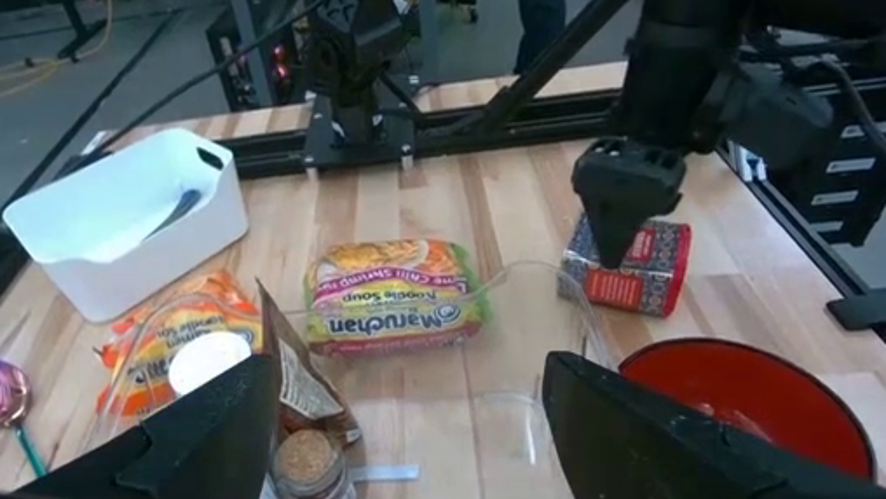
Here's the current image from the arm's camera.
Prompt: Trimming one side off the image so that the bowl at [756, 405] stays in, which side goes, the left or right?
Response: left

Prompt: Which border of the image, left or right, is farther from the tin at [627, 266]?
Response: left

